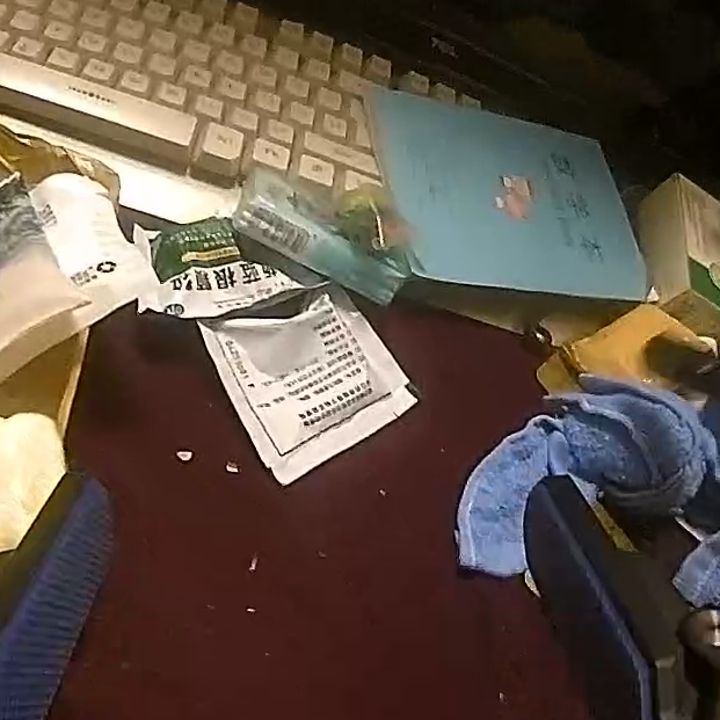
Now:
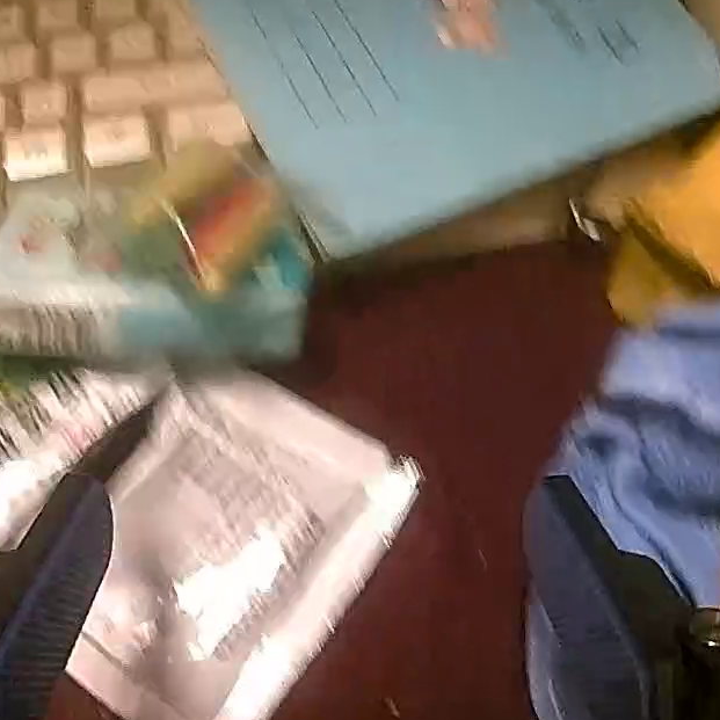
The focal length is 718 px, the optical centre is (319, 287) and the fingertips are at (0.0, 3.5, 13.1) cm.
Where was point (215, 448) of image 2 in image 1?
[335, 324]
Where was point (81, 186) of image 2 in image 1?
[294, 183]
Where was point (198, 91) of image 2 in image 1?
[365, 168]
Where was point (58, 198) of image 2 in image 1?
[283, 182]
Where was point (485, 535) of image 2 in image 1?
[447, 444]
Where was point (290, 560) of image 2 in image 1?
[350, 398]
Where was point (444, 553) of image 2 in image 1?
[422, 439]
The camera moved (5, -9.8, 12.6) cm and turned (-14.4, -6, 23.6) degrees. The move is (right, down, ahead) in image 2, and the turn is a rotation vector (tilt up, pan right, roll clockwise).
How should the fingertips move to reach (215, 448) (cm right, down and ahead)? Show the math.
Match in image 1: (335, 324)
Lens distortion: small
Corrected for the turn = (335, 324) rotated by (14.4, 6, -23.6) degrees = (386, 121)
Shift in y = 121 − 448 = -327 px
Pixels from centre = 121 − 287 = -166 px
Depth = (focal length × move down − pixels from centre × move ahead) ÷ shift = (718 × (-9.8) − (-166) × 12.6) ÷ (-327) = (-7036.4 − (-2091.6)) ÷ (-327) = -4944.8 ÷ (-327) = 15.1 cm
Right of the camera ≈ -2.3 cm
Down from the camera ≈ 3.5 cm
Offset = (right, down, depth) − fingertips = (-2.3, 3.5, 15.1) − (0.0, 3.5, 13.1) = (-2.3, 0.0, 2.0) cm
Between the fingers? no
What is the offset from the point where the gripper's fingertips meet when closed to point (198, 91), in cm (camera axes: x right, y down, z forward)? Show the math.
Match in image 1: (365, 168)
Lens distortion: small
Corrected for the turn = (365, 168) rotated by (14.4, 6, -23.6) degrees = (351, -52)
Shift in x = 351 − 198 = 153 px
Pixels from centre = 351 − 319 = 32 px
Depth = (focal length × move right − pixels from centre × move ahead) ÷ shift = (718 × 5 − 32 × 12.6) ÷ 153 = (3590 − 403.2) ÷ 153 = 3186.8 ÷ 153 = 20.8 cm
Right of the camera ≈ -3.6 cm
Down from the camera ≈ -5.9 cm
Offset = (right, down, depth) − fingertips = (-3.6, -5.9, 20.8) − (0.0, 3.5, 13.1) = (-3.6, -9.4, 7.7) cm
Between the fingers? no
